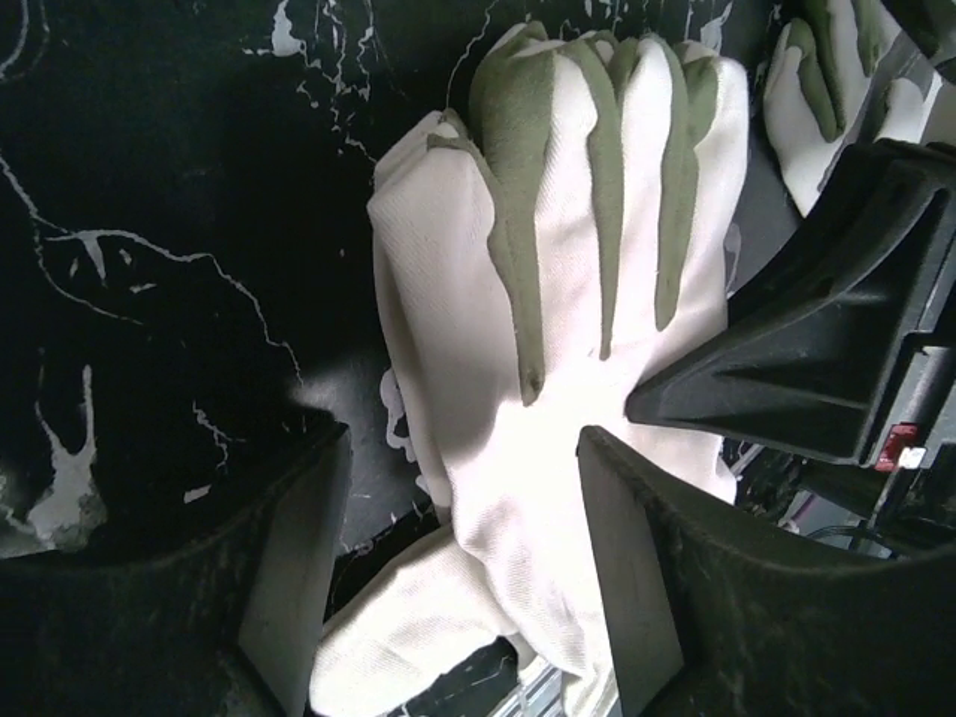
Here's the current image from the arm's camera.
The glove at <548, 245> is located 5.2 centimetres from the end effector's fingertips.
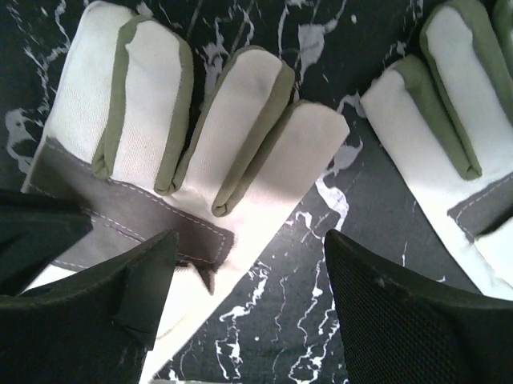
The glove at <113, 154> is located 8.1 centimetres from the end effector's fingertips.
